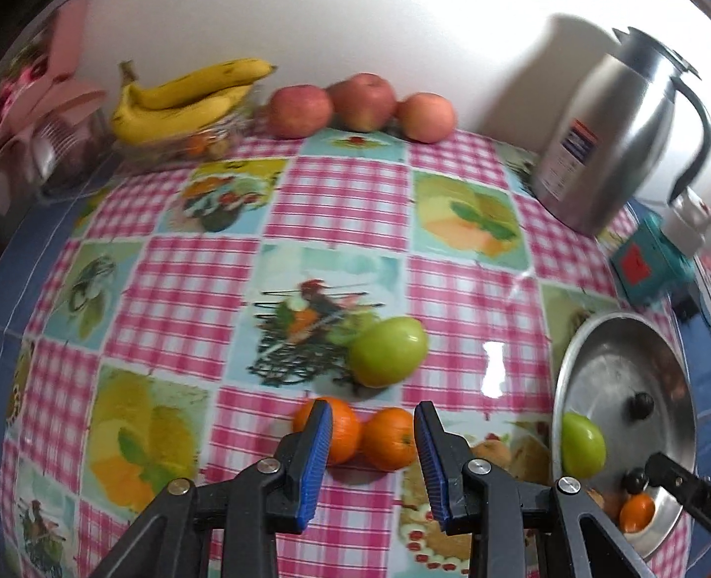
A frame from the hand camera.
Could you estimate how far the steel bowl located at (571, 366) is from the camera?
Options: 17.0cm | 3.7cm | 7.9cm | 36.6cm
17.0cm
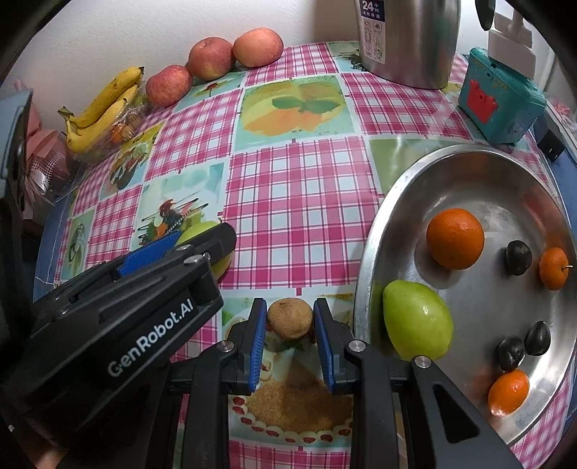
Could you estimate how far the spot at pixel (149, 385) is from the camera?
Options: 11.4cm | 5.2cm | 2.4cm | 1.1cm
5.2cm
